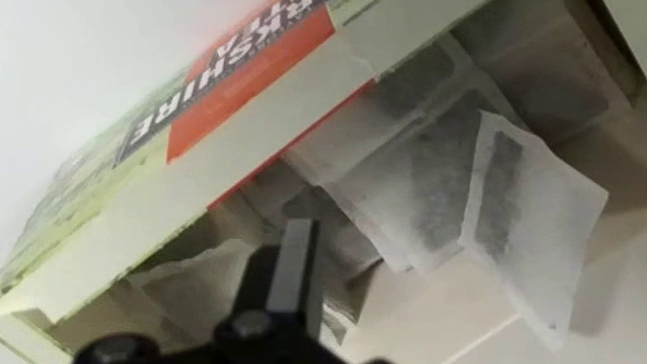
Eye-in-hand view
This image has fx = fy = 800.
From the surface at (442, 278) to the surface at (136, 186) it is 0.15 m.
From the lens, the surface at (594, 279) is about 0.29 m away.
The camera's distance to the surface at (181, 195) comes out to 0.25 m.
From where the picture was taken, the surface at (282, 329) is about 0.12 m away.
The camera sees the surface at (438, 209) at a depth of 0.33 m.
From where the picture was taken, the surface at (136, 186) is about 0.25 m away.
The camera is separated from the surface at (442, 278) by 0.34 m.
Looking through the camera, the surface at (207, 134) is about 0.25 m away.
